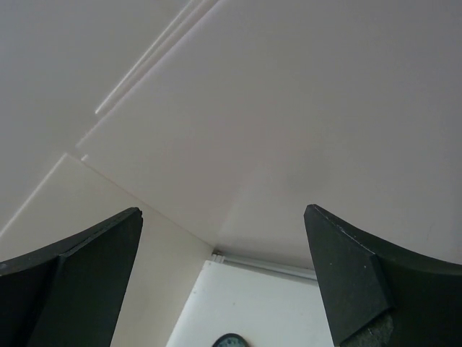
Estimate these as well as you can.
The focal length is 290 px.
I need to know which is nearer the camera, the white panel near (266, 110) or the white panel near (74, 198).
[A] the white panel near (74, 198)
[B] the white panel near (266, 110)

[B]

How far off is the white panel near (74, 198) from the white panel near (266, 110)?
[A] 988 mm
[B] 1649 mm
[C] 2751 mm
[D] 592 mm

[D]

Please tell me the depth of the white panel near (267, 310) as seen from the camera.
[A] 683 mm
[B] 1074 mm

[A]

